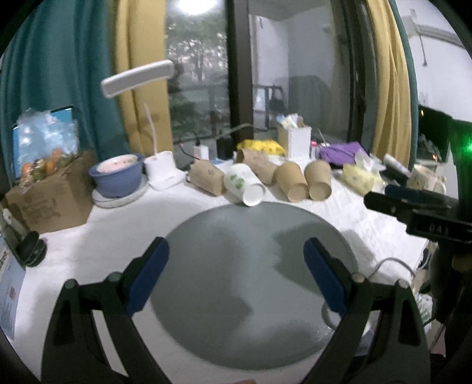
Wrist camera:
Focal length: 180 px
proximity winner the white basket vs the tan paper cup at (317, 172) ... the tan paper cup
the white paper cup at (241, 182) length ... 0.10 meters
width of the brown cup at (289, 175) in scene ... 0.06 meters
breadth of the white paper cup at (241, 182) ... 0.06 meters
